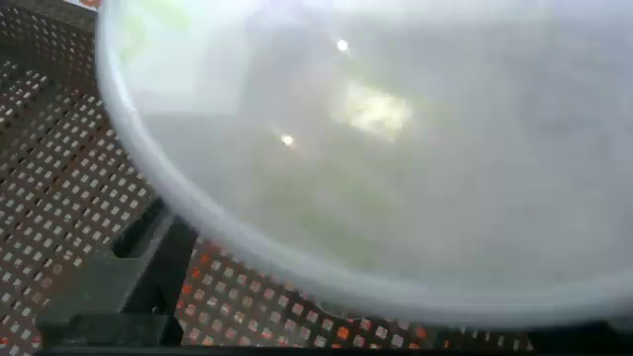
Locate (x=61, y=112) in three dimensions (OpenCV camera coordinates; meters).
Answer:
(-0.218, -0.062, 0.277)

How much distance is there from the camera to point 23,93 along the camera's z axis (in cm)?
28.5

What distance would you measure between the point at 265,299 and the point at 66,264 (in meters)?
0.150

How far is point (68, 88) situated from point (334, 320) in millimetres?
299

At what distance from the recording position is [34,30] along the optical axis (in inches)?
10.08

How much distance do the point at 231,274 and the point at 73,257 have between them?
0.394 ft

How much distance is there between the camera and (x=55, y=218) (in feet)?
0.809

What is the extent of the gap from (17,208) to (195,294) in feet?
0.533

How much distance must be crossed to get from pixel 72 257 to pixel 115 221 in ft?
0.127

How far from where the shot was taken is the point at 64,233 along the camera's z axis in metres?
0.243

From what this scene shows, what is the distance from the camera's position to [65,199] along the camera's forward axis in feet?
0.827

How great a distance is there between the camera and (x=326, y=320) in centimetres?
20.9

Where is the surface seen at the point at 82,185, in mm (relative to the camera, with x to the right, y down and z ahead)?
(-183, 1, 254)

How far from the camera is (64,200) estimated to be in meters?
0.252

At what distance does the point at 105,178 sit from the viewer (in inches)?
10.02

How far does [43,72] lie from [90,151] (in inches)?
4.00

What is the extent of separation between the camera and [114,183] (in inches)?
9.98

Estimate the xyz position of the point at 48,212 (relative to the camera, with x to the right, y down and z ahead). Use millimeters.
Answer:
(-205, 22, 248)
